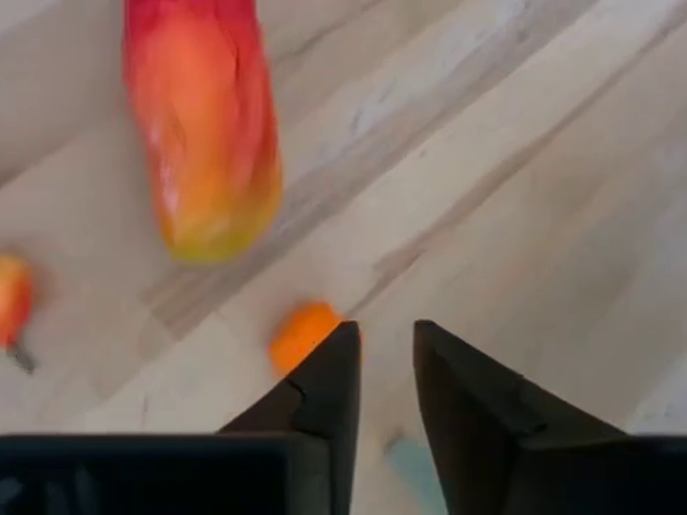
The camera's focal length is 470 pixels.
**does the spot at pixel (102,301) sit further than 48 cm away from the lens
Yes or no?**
no

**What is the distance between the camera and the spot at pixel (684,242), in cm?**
31.9 cm

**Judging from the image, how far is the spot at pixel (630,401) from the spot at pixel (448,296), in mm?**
164 mm

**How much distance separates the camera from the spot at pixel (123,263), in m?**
0.198 m

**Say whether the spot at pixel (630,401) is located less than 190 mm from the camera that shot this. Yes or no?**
no

